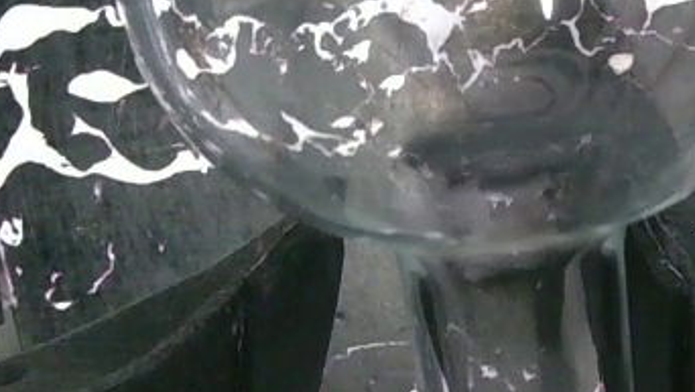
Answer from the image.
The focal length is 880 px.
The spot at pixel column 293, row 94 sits 93 mm from the camera.
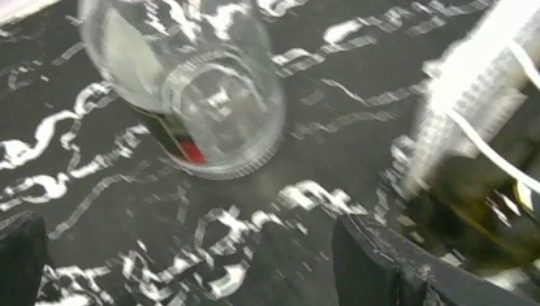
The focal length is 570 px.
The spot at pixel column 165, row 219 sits 384 mm from the camera.
